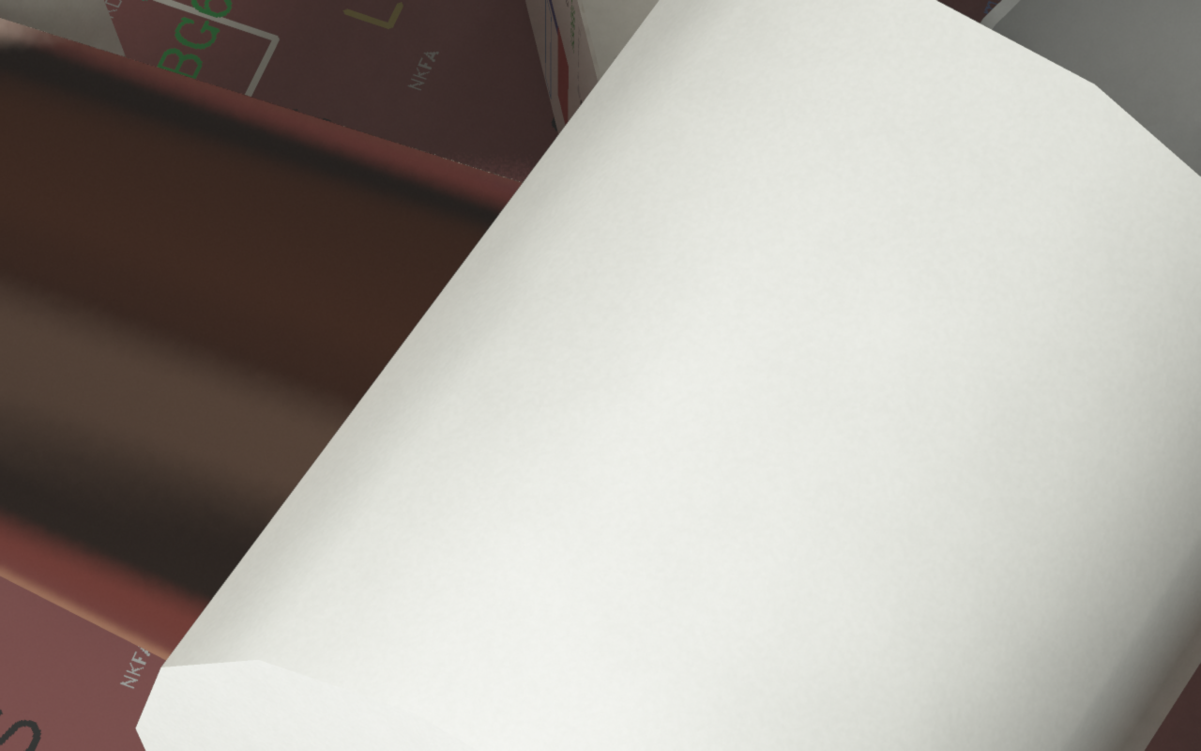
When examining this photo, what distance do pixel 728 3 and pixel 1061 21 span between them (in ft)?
1.775

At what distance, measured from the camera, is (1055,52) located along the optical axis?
1.170m

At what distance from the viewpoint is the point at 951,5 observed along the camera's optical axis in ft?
3.943

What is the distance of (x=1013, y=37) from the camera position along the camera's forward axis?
3.805 feet

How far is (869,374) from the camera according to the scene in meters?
0.596

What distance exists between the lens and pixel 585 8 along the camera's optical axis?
1.103 meters

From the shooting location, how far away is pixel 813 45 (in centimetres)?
62.2

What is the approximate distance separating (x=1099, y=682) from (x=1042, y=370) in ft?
0.119

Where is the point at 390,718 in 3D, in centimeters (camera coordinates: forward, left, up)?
(58.0, 2.3, -3.7)

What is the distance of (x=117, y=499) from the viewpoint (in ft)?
2.264

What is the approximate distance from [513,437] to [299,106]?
1.957ft

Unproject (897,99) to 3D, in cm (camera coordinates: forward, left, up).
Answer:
(61.3, -3.4, 3.2)

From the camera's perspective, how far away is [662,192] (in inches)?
24.18

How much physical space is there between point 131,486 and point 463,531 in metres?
0.107

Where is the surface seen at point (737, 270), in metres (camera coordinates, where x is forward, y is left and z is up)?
(0.602, -0.015, 0.012)

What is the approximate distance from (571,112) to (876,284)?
0.552 m

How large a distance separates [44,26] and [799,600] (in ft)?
1.078

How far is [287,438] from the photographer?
654mm
